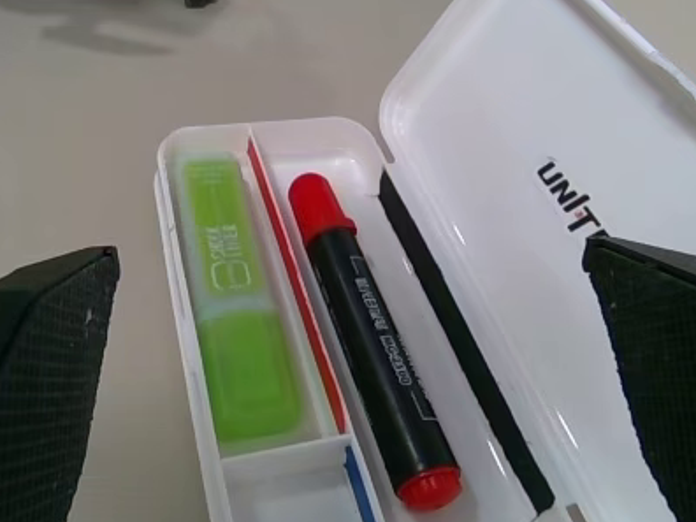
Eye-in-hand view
If every pixel's y is replaced by the image height minus y, which side of the red marker at (369, 334) does the lime-green highlighter at (238, 292) land on, right or left?
Answer: left
If the arm on the image's right takes whichever of the two is further right, which does it take, the red marker at (369, 334) or the lime-green highlighter at (238, 292)?
Answer: the red marker
